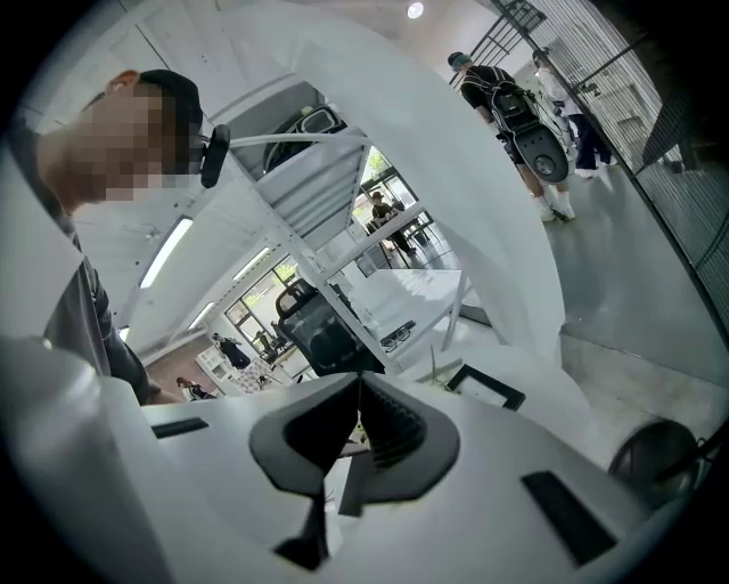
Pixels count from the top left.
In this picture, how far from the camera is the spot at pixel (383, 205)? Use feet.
~12.6 feet.
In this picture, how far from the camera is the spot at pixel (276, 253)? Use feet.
~13.0 feet.
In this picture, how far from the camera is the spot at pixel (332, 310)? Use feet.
~3.9 feet.
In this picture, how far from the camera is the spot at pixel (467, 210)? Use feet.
~1.3 feet.
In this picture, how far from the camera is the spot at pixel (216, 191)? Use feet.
~5.2 feet.
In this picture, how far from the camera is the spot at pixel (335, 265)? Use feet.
~1.8 feet.
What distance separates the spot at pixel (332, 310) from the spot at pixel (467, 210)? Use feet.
~3.3 feet.
